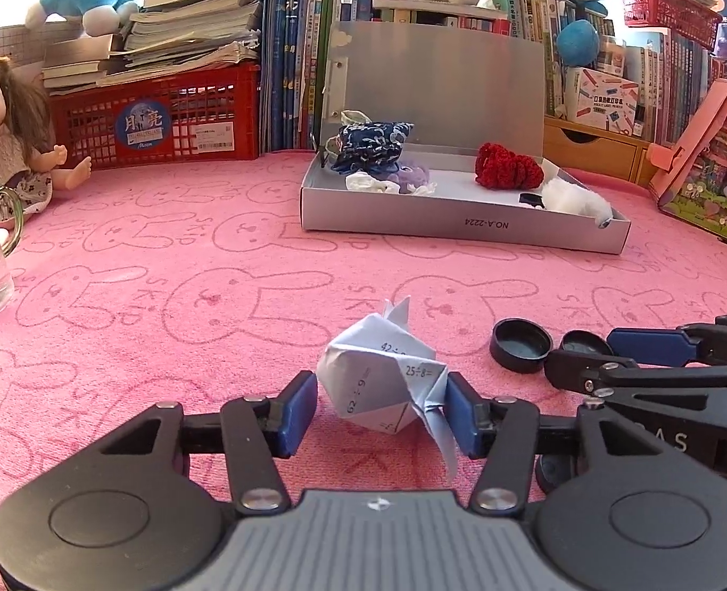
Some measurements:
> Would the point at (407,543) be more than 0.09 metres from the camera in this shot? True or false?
false
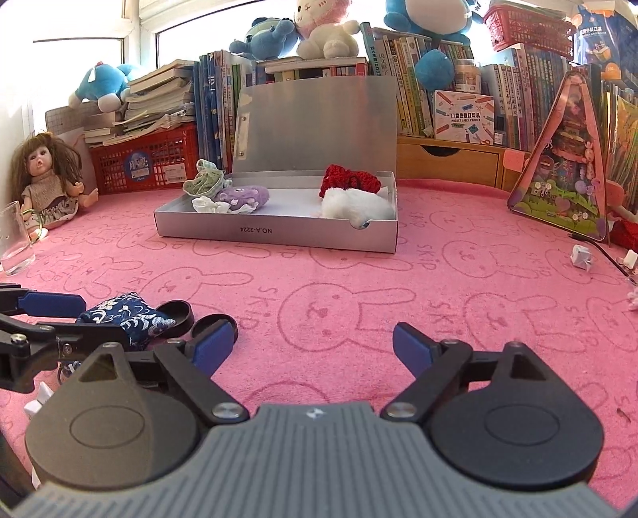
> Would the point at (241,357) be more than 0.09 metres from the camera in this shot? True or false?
true
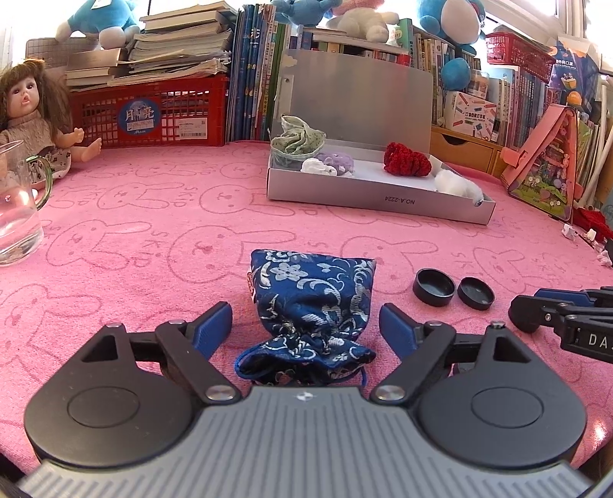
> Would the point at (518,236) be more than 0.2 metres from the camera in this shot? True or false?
true
